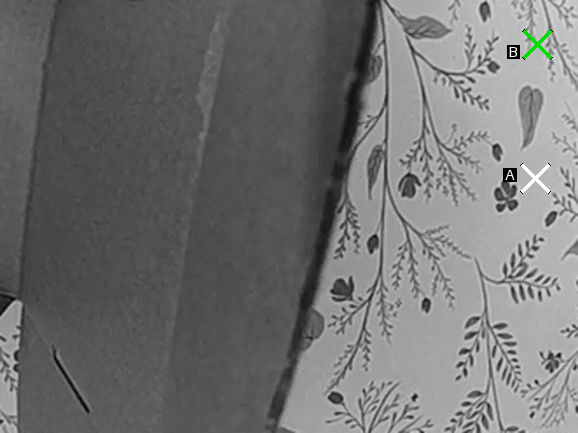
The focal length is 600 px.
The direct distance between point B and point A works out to 7.0 cm.
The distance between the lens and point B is 29.0 cm.
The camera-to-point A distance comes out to 29.8 cm.
